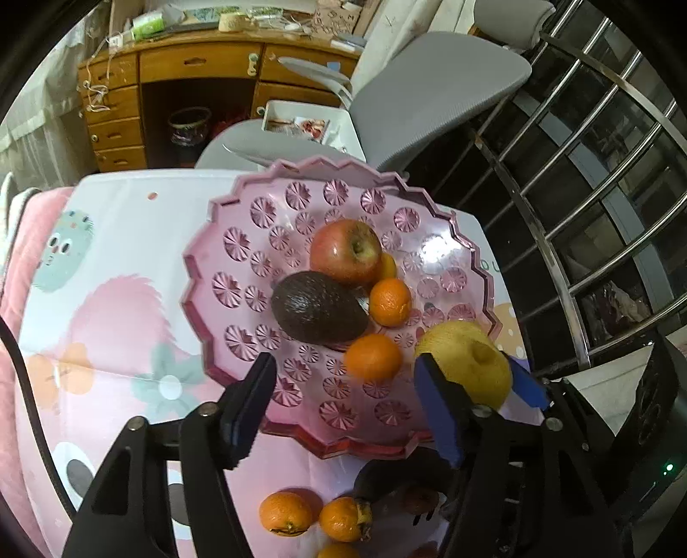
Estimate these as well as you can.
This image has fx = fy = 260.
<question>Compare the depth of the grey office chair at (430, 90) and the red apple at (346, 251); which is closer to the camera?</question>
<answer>the red apple</answer>
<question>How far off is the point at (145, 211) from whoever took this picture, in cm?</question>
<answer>23.3 centimetres</answer>
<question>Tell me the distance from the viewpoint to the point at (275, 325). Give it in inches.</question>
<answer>8.3 inches</answer>
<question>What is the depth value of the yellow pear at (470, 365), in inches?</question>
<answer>5.3 inches</answer>
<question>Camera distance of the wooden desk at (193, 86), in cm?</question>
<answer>87.8 centimetres</answer>
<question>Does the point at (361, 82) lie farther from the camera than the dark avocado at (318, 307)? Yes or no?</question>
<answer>yes</answer>
